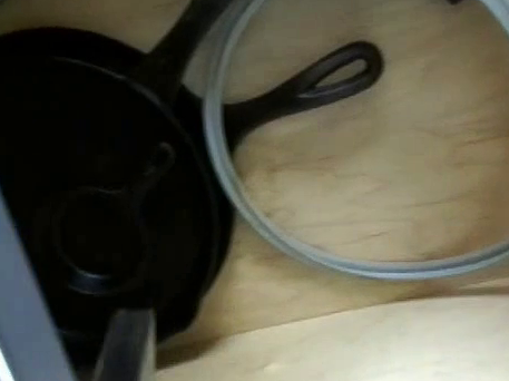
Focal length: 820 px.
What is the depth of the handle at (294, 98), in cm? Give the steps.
Real size ≈ 12.9 cm
Edges: (226, 132), (381, 55)
Size in the image = √((381 - 226)² + (132 - 55)²) = 173 px
Depth = focal length × real size / size in the image = 820 × 12.9 / 173 = 61.1 cm
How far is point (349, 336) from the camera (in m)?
0.65
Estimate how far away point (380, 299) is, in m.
0.68
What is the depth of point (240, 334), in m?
0.71
